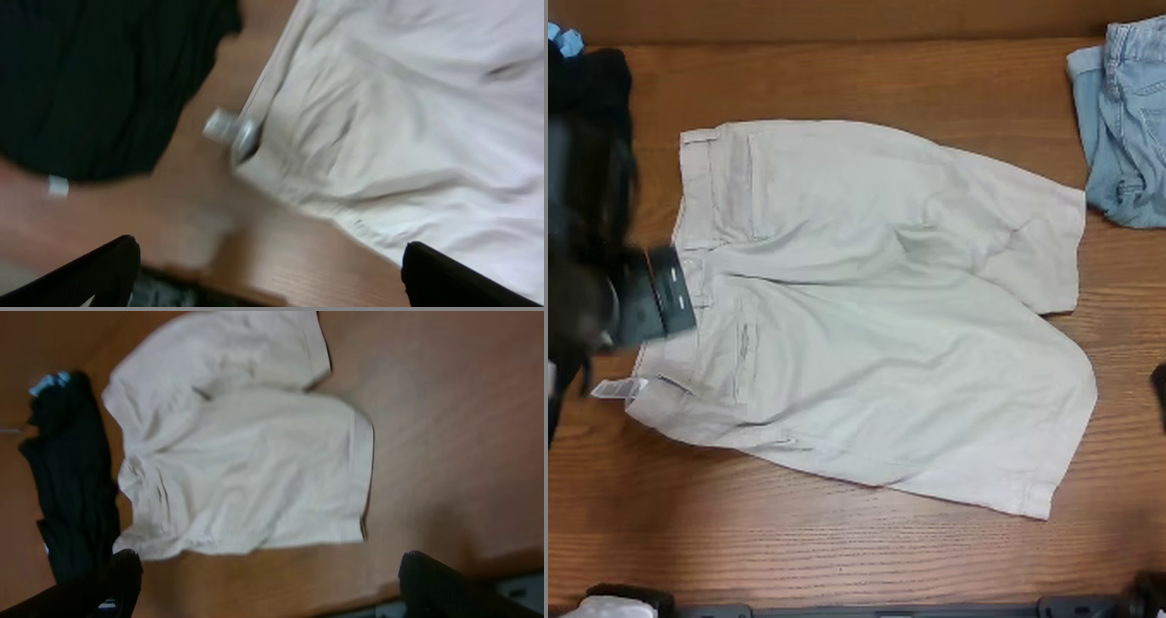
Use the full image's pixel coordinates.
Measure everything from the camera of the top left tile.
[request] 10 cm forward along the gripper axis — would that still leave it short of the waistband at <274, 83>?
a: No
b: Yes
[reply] b
